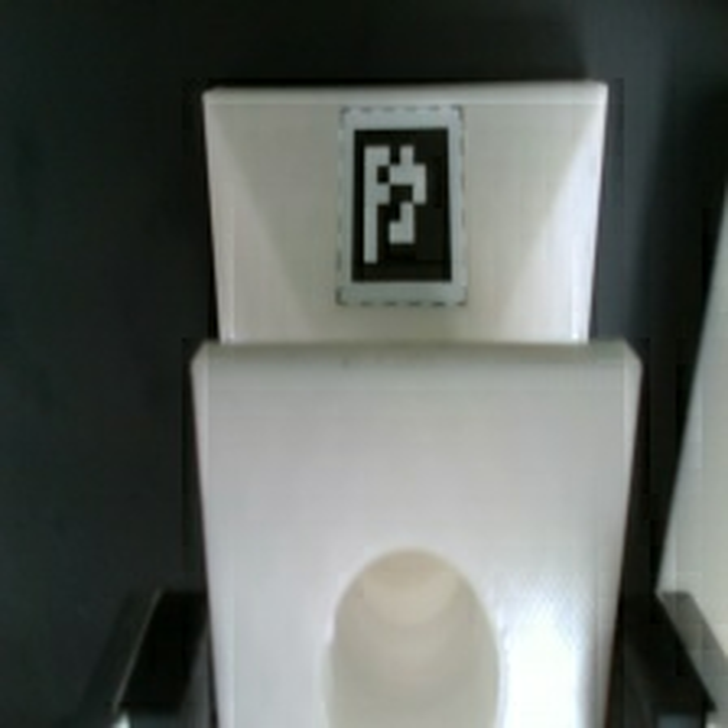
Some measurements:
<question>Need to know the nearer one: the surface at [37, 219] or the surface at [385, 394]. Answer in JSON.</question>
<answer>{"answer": "surface at [385, 394]"}</answer>
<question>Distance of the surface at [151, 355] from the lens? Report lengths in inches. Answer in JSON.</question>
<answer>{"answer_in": 5.3}</answer>
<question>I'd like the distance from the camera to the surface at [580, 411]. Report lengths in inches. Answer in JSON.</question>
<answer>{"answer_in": 2.7}</answer>
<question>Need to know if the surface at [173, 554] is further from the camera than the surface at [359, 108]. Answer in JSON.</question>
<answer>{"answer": true}</answer>
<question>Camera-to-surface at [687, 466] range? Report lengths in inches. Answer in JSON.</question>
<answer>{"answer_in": 5.2}</answer>
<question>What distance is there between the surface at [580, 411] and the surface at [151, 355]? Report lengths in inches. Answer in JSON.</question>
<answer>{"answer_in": 4.2}</answer>
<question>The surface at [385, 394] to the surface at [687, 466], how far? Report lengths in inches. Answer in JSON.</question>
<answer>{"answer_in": 4.0}</answer>
